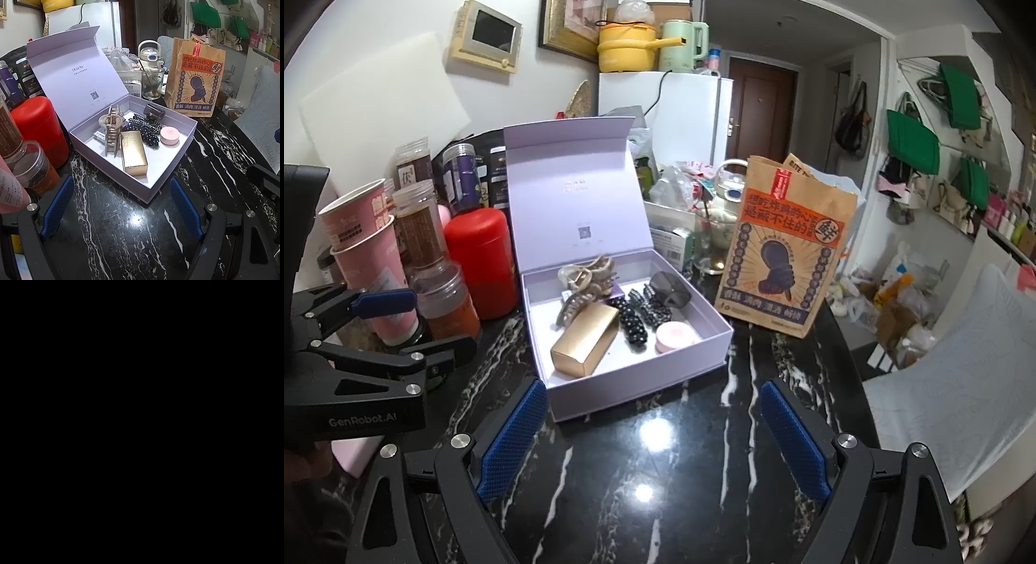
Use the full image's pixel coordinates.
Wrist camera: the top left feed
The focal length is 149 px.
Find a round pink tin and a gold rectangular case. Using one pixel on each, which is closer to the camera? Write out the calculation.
Round pink tin: pixel (169, 136), depth ≈ 34.9 cm
Gold rectangular case: pixel (135, 153), depth ≈ 29.7 cm
Depths: 29.7 < 34.9
Closer: gold rectangular case
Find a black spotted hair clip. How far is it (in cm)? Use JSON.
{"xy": [149, 137], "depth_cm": 34.9}
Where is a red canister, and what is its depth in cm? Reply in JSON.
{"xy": [41, 127], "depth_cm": 24.8}
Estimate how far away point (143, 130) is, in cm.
36.7
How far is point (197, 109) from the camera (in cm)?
41.7
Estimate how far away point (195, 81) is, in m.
0.362
